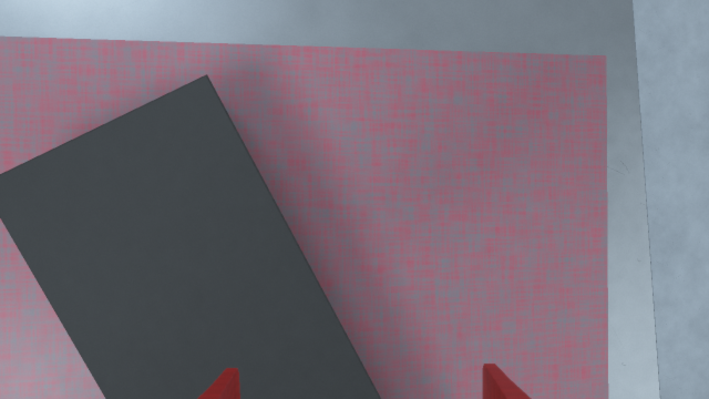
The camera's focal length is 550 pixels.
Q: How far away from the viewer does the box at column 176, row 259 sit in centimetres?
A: About 23 centimetres.
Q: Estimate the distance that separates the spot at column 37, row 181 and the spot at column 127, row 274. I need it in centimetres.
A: Straight line: 5 centimetres.
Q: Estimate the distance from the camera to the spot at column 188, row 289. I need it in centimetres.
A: The depth is 23 centimetres.
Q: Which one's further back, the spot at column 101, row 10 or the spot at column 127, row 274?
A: Probably the spot at column 101, row 10.
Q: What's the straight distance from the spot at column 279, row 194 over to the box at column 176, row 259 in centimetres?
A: Close to 7 centimetres.
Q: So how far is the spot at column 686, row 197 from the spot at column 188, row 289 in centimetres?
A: Estimated: 110 centimetres.
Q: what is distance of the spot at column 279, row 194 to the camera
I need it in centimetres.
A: 29 centimetres.
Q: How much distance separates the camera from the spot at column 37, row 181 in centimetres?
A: Its depth is about 22 centimetres.
